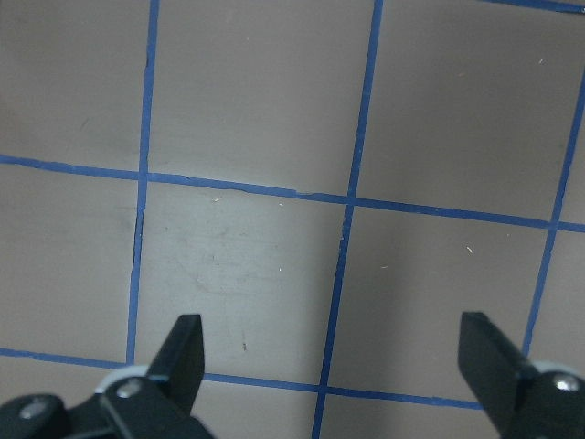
- 3D dist point (119, 61) to point (379, 422): 53.0 centimeters
- point (322, 69) camera depth: 47.4 centimeters
- point (542, 26)–point (172, 405) distance: 53.7 centimeters
- depth of point (119, 61): 47.1 centimeters
